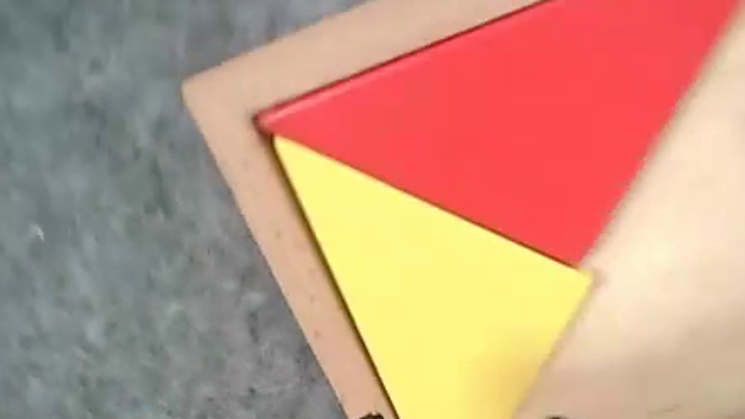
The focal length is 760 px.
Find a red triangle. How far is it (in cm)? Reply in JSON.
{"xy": [519, 124], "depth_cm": 14.3}
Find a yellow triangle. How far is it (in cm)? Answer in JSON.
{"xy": [458, 310], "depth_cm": 16.1}
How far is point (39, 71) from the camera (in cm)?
14.8
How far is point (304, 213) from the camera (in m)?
0.15
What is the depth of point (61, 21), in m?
0.14
